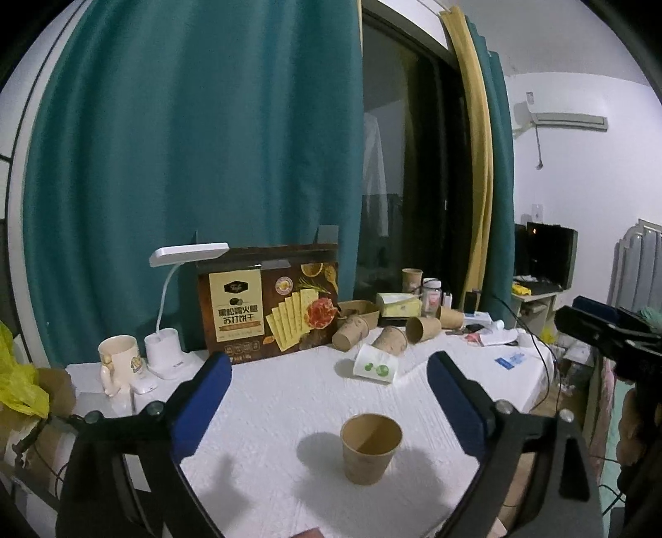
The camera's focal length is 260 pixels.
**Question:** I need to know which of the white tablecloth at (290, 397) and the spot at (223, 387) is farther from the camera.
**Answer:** From the camera's viewpoint, the farther of the white tablecloth at (290, 397) and the spot at (223, 387) is the white tablecloth at (290, 397).

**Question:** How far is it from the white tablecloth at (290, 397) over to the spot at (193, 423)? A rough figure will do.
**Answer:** The spot at (193, 423) lies at a distance from the white tablecloth at (290, 397) of about 41 cm.

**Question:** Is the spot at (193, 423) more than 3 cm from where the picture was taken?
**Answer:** yes

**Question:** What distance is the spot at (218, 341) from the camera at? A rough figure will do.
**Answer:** The range from the camera to the spot at (218, 341) is 51 cm.

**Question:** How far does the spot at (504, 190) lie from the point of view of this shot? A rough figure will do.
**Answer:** In camera coordinates, the spot at (504, 190) has a depth of 99 cm.

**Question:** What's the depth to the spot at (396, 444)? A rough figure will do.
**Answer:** The estimated depth of the spot at (396, 444) from the camera is 25 cm.

